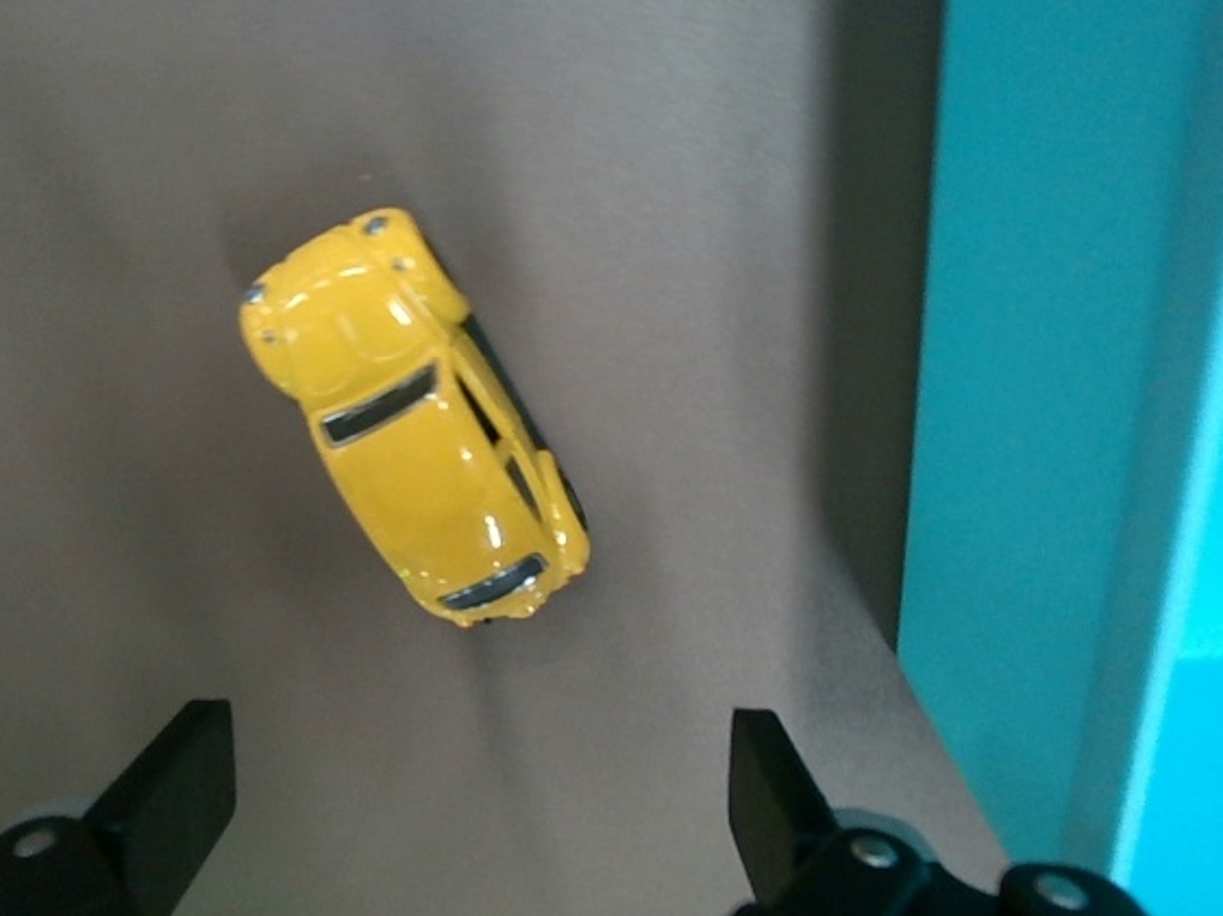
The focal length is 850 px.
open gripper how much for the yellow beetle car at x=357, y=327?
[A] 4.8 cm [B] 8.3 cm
[A]

